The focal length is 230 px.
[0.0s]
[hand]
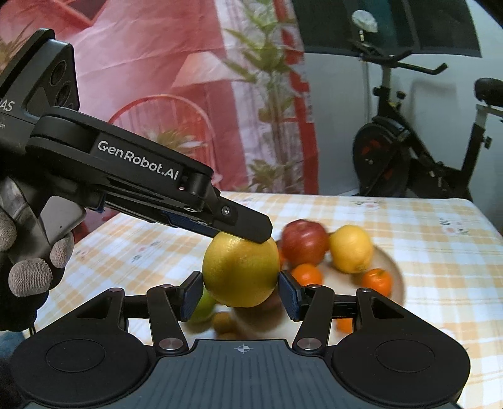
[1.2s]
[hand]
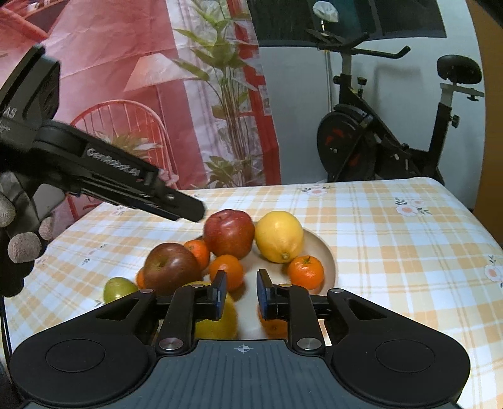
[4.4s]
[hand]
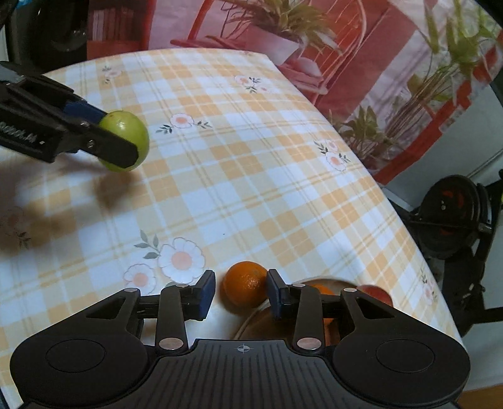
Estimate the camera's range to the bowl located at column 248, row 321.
14.8 cm
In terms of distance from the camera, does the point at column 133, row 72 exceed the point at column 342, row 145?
No
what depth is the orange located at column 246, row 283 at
14.5 cm
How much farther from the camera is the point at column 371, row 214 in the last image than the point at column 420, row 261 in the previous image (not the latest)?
9.7 cm
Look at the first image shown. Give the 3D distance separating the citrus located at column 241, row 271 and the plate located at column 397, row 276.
19.3 cm
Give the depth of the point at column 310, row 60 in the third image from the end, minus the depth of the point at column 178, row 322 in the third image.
110.0 cm
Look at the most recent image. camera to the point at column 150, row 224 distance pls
19.4 cm
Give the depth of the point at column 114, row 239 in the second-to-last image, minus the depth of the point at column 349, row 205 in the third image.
12.0 cm
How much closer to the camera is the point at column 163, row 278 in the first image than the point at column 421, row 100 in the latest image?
18.8 cm
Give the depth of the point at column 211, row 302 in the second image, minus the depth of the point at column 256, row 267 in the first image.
-3.4 cm
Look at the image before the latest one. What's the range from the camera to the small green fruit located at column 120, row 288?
22.1 cm
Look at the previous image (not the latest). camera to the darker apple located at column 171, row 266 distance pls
20.8 cm
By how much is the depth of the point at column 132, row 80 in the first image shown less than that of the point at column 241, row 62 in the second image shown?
22.9 cm
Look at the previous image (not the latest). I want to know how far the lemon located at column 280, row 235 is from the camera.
23.8 cm
